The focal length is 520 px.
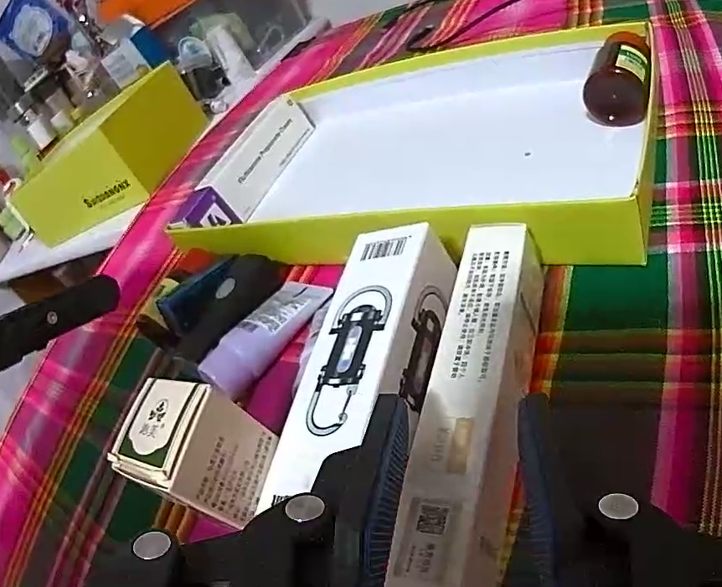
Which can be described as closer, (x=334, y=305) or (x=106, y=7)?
(x=334, y=305)

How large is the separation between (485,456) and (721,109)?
20.9cm

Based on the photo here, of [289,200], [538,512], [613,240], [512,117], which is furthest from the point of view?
[289,200]

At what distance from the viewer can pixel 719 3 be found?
0.863 ft

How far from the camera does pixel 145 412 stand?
5.29 inches

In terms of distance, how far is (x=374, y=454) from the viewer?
0.098 meters

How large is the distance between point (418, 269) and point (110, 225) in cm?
48.2

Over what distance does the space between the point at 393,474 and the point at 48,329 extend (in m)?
0.183

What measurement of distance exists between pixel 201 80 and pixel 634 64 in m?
0.630

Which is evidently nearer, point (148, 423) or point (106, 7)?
point (148, 423)

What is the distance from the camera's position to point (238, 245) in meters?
0.285

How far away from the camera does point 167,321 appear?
0.847 ft

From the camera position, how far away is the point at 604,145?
216mm

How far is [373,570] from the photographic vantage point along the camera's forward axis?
77mm

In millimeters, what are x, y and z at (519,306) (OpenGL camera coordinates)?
(48, -4, -153)

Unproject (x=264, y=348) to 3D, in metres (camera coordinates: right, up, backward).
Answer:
(-0.043, -0.024, -0.224)

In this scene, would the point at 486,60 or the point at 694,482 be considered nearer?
the point at 694,482

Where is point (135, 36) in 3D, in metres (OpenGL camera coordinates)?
(-0.342, 0.355, -0.627)

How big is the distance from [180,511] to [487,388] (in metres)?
0.154

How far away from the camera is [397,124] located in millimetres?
324

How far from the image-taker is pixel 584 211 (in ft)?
0.525

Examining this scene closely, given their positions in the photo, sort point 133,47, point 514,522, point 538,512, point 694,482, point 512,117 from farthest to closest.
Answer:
1. point 133,47
2. point 512,117
3. point 514,522
4. point 694,482
5. point 538,512

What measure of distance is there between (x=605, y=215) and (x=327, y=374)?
10.5 centimetres
